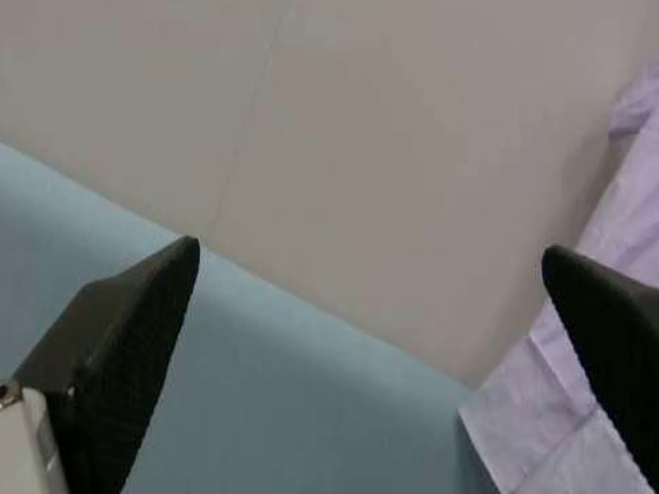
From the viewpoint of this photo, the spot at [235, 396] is 61.6 centimetres away.
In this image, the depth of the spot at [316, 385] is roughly 63.9 centimetres.
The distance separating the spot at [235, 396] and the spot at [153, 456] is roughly 13.1 centimetres.
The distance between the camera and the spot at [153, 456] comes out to 60.8 centimetres.
